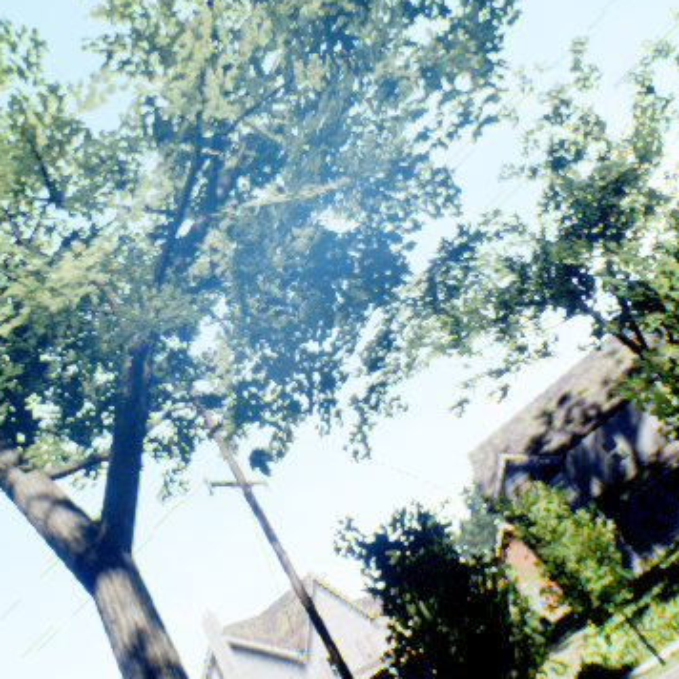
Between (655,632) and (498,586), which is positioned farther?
(655,632)

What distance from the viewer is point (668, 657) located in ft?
65.6

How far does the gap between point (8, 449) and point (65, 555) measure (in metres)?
1.70

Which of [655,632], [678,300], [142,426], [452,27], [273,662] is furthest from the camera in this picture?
[273,662]

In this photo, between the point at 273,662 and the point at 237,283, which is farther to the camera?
the point at 273,662

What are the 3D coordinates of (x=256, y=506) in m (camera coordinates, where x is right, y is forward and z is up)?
(-1.96, 14.44, -3.82)

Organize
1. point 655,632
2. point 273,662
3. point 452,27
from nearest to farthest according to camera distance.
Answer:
point 452,27 → point 655,632 → point 273,662

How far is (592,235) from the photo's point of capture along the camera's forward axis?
2515 centimetres

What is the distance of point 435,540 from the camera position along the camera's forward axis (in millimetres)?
12195

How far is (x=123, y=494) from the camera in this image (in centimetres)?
547

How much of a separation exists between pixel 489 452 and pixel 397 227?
39.8 m

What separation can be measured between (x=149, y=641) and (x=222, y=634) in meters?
41.5

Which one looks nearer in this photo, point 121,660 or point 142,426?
point 121,660

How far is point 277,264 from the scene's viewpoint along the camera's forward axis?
15.9 ft

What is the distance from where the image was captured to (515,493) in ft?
123

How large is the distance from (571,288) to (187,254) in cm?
2694

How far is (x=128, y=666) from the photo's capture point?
465 cm

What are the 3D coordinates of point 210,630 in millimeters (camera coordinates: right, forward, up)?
(-8783, 42338, -19416)

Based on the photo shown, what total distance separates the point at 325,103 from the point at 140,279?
74.9 inches

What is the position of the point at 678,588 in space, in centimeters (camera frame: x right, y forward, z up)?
(1344, 2573, -979)

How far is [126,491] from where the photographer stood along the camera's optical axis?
551 centimetres

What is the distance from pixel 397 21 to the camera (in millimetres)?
5215

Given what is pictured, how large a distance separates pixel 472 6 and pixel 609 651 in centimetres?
2689
